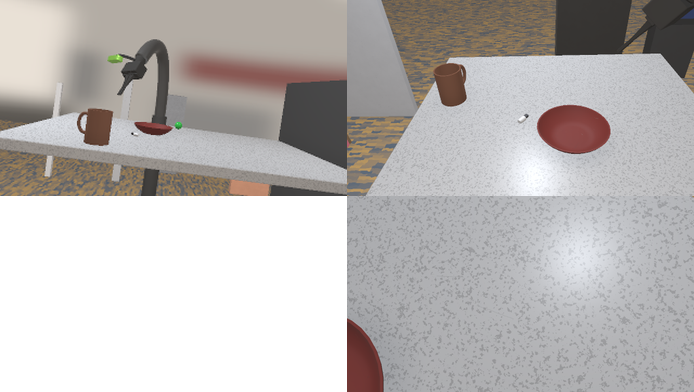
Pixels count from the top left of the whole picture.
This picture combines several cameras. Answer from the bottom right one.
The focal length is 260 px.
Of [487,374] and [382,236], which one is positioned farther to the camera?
[382,236]

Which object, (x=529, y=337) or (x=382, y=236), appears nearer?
(x=529, y=337)

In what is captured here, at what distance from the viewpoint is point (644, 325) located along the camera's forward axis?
9.89 inches

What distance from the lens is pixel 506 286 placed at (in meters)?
0.279

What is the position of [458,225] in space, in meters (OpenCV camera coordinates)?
(-0.070, -0.078, 0.301)

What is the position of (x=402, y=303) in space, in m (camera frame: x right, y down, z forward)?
(-0.130, 0.011, 0.291)

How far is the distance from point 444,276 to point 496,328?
0.082 meters

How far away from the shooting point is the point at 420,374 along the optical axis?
0.893 ft

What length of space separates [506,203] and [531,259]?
0.242ft

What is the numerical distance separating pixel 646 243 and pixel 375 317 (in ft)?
0.978

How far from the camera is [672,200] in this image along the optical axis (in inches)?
10.71

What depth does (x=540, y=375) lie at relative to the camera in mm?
255

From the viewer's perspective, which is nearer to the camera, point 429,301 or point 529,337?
point 529,337

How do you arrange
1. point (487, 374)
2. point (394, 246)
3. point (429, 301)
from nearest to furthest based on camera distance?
point (487, 374)
point (429, 301)
point (394, 246)

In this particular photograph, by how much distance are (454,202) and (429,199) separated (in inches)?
1.26

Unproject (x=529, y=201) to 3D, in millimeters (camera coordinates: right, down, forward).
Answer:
(10, -103, 295)

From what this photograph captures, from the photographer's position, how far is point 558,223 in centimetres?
28.5

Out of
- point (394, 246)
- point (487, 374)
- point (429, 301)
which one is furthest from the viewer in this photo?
point (394, 246)

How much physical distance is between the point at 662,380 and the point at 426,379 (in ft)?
0.743

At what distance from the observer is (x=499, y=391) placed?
10.14 inches

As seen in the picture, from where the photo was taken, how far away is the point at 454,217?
11.98 inches

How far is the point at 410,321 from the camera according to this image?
0.938ft

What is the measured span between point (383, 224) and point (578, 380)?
11.11 inches
